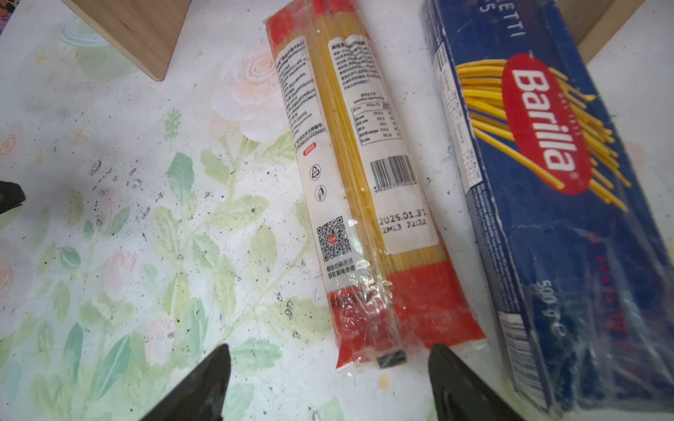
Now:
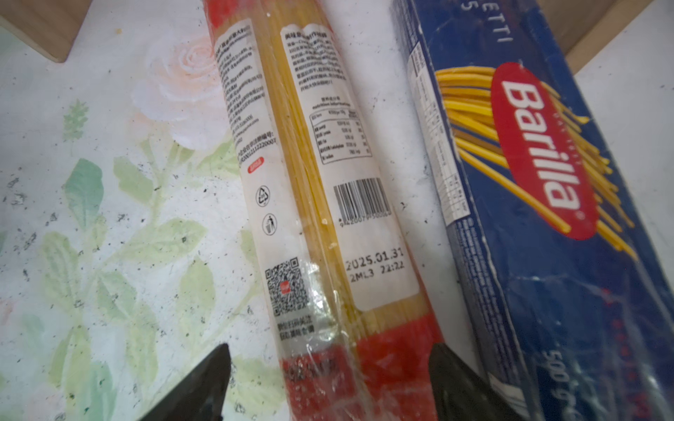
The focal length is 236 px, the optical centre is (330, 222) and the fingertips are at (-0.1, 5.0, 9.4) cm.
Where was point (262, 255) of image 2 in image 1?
[314, 216]
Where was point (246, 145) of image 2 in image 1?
[302, 134]
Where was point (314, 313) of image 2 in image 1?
[355, 256]
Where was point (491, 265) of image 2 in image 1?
[498, 219]
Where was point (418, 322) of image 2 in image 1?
[437, 265]
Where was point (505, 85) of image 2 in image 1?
[515, 73]
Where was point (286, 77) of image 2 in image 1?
[332, 80]
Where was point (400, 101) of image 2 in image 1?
[428, 92]
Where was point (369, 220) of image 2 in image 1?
[398, 187]
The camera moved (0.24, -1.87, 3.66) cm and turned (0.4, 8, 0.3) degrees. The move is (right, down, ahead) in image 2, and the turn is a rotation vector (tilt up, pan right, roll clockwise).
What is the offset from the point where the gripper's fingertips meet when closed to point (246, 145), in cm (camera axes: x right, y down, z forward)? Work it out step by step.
Match in image 1: (302, 134)
Lens distortion: small
With the camera's turn undone = (302, 134) rotated by (-0.4, -8, -0.3) degrees = (267, 134)
Parallax in x = 267 - 246 = 21 px
Pixels from centre = 267 - 330 = -63 px
Depth = (focal length * move right - pixels from centre * move ahead) / parallax = (236 * 0.24 - (-63) * 3.66) / 21 = (56.64 - (-230.58)) / 21 = 287.22 / 21 = 13.7 cm
Right of the camera ≈ -4.9 cm
Down from the camera ≈ -4.2 cm
From the fingertips = (right, down, depth) - fingertips = (-4.9, -4.2, 13.7) - (-0.1, 5.0, 9.4) = (-4.8, -9.2, 4.3) cm
Between the fingers? no
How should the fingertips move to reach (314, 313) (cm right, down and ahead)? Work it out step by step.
Match in image 1: (355, 256)
Lens distortion: small
With the camera's turn undone = (355, 256) rotated by (-0.4, -8, -0.3) degrees = (322, 257)
Parallax in y = 257 - 313 = -56 px
Pixels from centre = 257 - 222 = 35 px
Depth = (focal length * move down - pixels from centre * move ahead) / parallax = (236 * (-1.87) - 35 * 3.66) / (-56) = (-441.32 - 128.1) / (-56) = -569.42 / (-56) = 10.2 cm
Right of the camera ≈ -0.7 cm
Down from the camera ≈ 3.7 cm
From the fingertips = (right, down, depth) - fingertips = (-0.7, 3.7, 10.2) - (-0.1, 5.0, 9.4) = (-0.6, -1.3, 0.8) cm
Between the fingers? maybe
